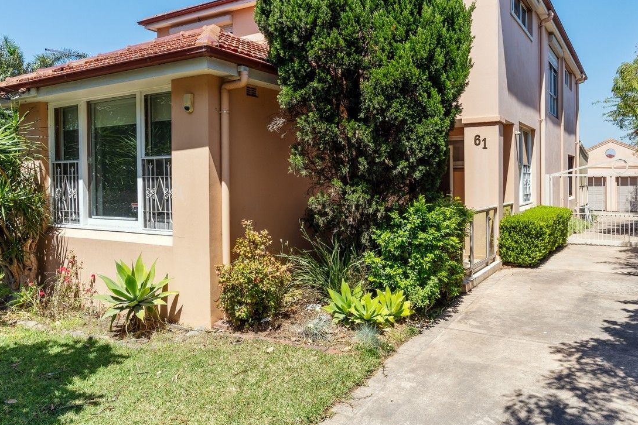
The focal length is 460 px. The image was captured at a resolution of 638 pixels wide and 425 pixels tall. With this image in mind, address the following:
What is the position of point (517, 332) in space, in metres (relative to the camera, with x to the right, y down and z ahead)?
(2.94, 1.77, 6.65)

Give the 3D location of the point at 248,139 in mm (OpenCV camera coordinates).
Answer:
(-1141, -1220, 7570)

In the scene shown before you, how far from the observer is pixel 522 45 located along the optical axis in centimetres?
1256

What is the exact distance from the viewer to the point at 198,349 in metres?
6.46

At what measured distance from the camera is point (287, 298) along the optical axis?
7569 mm

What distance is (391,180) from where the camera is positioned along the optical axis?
274 inches

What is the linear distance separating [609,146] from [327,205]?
43.1m

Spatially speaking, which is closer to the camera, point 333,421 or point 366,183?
point 333,421

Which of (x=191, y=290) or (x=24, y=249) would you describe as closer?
(x=191, y=290)

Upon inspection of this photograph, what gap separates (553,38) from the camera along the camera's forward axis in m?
16.2

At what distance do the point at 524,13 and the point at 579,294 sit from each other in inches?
361

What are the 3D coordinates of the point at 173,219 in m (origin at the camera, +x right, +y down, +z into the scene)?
(-2.25, 0.09, 7.39)

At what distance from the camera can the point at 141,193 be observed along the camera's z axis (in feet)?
26.6

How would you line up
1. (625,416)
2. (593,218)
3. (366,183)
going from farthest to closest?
(593,218) > (366,183) > (625,416)

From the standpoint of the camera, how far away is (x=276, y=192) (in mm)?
8196

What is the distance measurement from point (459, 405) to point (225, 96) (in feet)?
17.3

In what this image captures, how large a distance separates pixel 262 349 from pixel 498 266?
22.8 ft

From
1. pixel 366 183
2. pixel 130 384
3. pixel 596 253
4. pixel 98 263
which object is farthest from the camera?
pixel 596 253

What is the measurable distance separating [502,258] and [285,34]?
7.88 m

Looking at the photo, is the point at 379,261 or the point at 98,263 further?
the point at 98,263

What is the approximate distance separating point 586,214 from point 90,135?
18.3 metres

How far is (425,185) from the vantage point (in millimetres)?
7174

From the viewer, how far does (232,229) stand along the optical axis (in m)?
7.28
